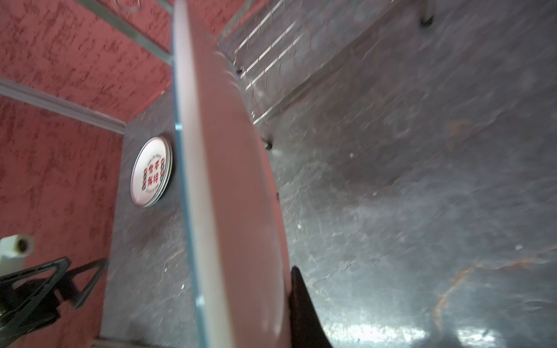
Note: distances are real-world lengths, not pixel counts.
Prompt: So how far is point x=175, y=182 from point x=147, y=21?
Response: Around 410 mm

Prompt: Which one is less deep in the scene, point x=343, y=45 or point x=470, y=123?
Response: Point x=470, y=123

Prompt: Quick one: point x=147, y=21 nearer the lens than point x=396, y=186?
Response: Nope

Prompt: So is point x=329, y=17 further from the camera than 200 mm, would you say?
Response: Yep

Prompt: What depth does the camera see point x=335, y=241 at?
Response: Around 299 mm

Prompt: Depth reading at point x=175, y=182?
Response: Around 553 mm

